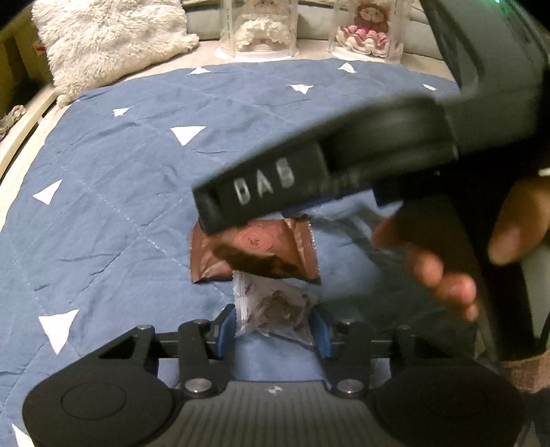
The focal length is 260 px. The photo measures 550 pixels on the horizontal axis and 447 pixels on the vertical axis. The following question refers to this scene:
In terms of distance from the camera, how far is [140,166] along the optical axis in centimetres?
22.4

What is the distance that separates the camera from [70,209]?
189 mm

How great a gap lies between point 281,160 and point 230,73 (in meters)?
0.383

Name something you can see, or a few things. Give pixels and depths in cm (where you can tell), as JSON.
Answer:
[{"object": "clear white snack packet", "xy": [275, 306]}, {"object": "blue quilt", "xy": [103, 178], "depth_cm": 21.2}, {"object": "fluffy white cushion", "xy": [110, 41]}, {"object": "brown foil packet", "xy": [257, 251], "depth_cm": 18.0}]

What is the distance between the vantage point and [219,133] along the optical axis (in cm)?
26.0

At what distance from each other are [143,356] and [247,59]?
0.580m

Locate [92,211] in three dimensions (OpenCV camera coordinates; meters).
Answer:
(-0.168, -0.037, 0.191)

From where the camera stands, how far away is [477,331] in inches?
6.24

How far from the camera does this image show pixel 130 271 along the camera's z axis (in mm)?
169

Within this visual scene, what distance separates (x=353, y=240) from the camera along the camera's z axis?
203 mm

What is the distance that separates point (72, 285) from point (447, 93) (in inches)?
25.91

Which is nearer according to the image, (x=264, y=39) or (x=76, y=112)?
(x=76, y=112)

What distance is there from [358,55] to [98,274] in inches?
25.60

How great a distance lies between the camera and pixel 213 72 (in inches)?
13.63

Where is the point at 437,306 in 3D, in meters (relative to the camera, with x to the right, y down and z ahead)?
(0.131, 0.045, 0.173)

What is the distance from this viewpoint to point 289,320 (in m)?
0.150

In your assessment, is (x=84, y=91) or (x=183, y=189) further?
(x=84, y=91)

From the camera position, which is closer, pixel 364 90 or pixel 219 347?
pixel 219 347
